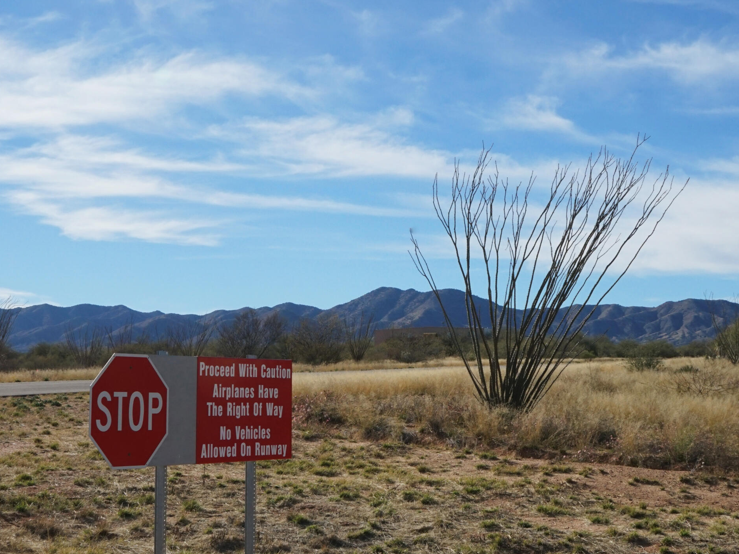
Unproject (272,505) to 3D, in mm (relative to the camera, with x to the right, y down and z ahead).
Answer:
(-1137, 2668, 9630)

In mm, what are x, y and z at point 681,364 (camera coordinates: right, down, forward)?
(14755, 4149, 39557)

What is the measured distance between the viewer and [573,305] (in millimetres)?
18499

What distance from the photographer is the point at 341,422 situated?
1741 centimetres

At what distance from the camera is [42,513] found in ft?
29.3

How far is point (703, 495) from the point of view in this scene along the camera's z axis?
1122 centimetres

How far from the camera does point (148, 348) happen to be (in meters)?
46.2

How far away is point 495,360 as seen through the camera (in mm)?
18001

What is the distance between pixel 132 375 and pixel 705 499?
822 centimetres

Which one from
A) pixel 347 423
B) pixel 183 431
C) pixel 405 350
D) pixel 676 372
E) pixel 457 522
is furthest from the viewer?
pixel 405 350

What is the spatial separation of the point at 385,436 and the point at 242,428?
30.9ft

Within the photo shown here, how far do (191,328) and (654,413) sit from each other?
44.0 m

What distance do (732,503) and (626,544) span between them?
124 inches

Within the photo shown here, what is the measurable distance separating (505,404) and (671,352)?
160 ft

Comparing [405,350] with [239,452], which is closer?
[239,452]

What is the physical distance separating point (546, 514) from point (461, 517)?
107 cm

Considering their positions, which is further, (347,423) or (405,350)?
(405,350)

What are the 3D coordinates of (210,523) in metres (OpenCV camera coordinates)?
(-1.68, 2.61, 8.71)

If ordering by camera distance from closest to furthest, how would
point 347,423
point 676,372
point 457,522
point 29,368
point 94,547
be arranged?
point 94,547
point 457,522
point 347,423
point 676,372
point 29,368

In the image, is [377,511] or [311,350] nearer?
[377,511]

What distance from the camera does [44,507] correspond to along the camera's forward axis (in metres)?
9.16

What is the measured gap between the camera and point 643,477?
12.3 metres

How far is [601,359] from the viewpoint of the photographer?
55.5 metres
